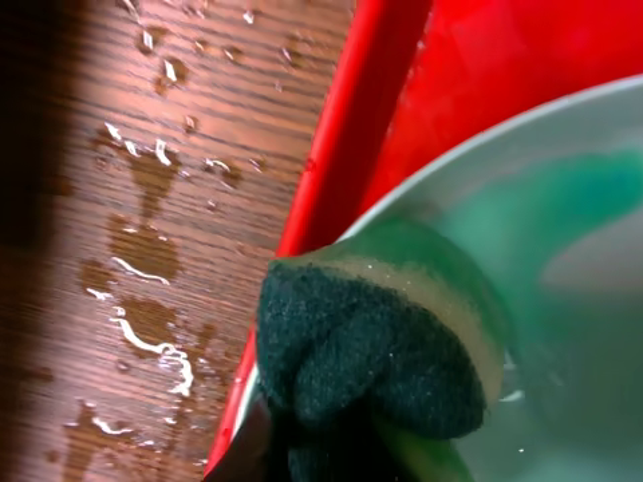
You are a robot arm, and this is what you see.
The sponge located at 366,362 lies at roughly 76 millimeters from the camera.
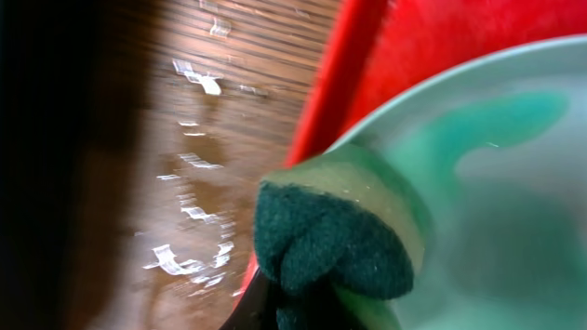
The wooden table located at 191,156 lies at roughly 117 millimeters from the camera.
